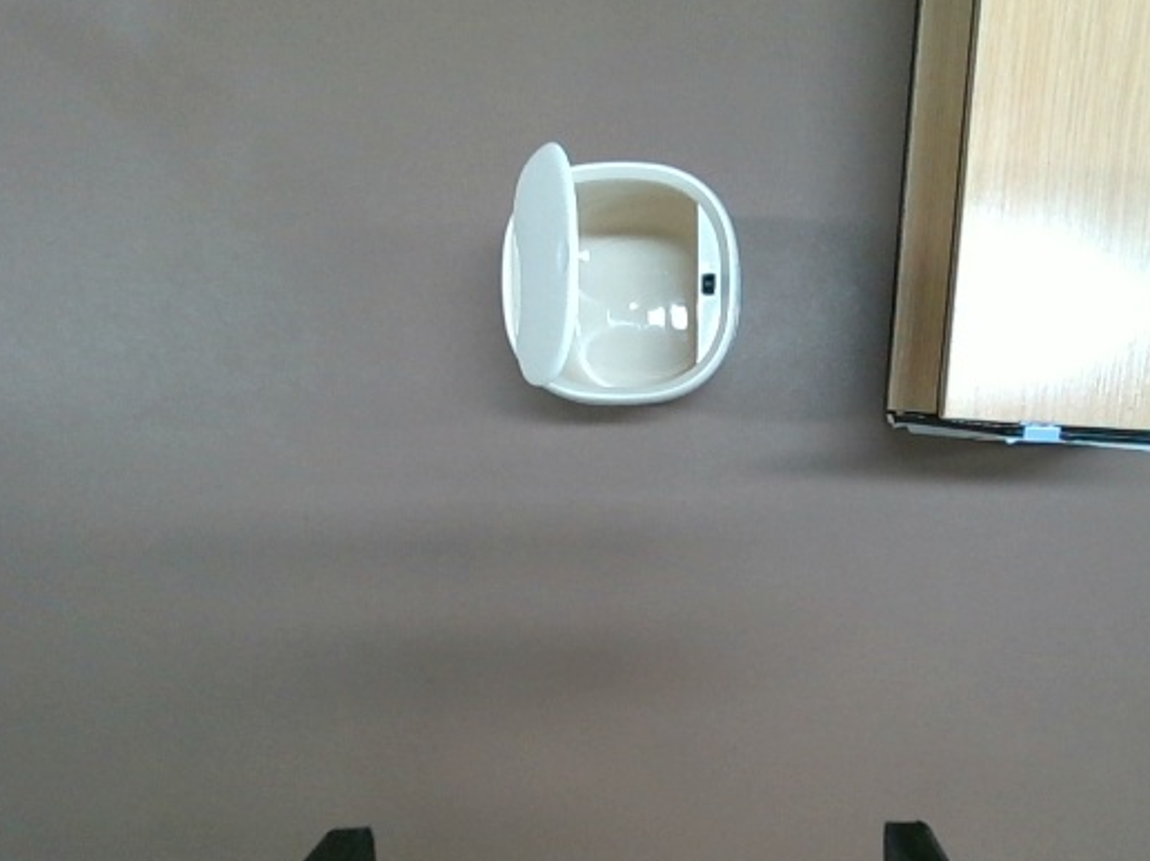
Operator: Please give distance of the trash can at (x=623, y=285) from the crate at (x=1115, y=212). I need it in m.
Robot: Roughly 0.311 metres
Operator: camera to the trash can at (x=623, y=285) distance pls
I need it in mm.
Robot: Roughly 600 millimetres
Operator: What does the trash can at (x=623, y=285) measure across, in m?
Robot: Roughly 0.134 metres
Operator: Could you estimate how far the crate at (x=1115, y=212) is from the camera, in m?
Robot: Roughly 0.436 metres
